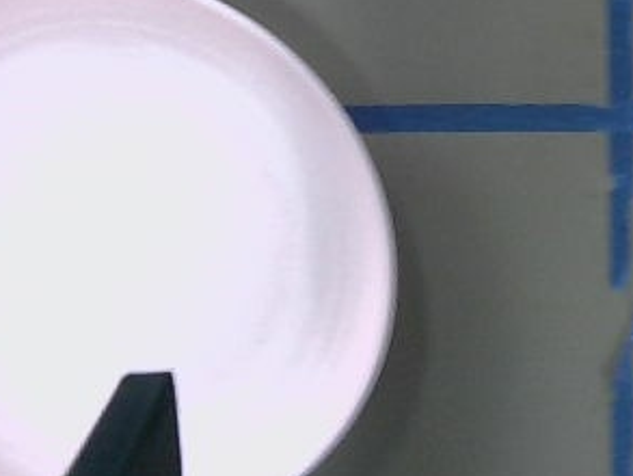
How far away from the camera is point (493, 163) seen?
35.1cm

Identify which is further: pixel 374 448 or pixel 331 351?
pixel 374 448

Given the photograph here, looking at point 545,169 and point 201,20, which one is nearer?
point 201,20

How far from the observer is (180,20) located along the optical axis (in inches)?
13.01

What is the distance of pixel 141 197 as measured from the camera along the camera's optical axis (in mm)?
358

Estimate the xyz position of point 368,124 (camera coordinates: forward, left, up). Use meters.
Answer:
(0.351, -0.018, 0.040)

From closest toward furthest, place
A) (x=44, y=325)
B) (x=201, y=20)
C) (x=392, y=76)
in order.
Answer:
1. (x=201, y=20)
2. (x=392, y=76)
3. (x=44, y=325)

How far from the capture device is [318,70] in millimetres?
350

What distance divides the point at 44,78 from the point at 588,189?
19.2 cm

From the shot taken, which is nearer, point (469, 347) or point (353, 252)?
point (353, 252)

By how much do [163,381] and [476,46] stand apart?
0.228 m

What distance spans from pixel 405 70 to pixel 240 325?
0.107 meters

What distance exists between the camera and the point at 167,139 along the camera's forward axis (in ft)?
1.153

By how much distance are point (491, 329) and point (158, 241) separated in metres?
0.122

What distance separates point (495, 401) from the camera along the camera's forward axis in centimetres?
37.1

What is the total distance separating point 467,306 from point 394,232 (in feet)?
0.124

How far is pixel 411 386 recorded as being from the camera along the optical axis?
14.67 inches

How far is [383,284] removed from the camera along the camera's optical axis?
336 mm

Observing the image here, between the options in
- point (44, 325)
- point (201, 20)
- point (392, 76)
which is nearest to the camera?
point (201, 20)

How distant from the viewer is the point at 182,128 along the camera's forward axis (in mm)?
350

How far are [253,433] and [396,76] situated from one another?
135 mm

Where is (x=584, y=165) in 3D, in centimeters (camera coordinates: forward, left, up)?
(34.8, -9.4, 2.5)

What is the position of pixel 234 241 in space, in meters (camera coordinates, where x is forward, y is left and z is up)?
(0.357, 0.028, -0.001)
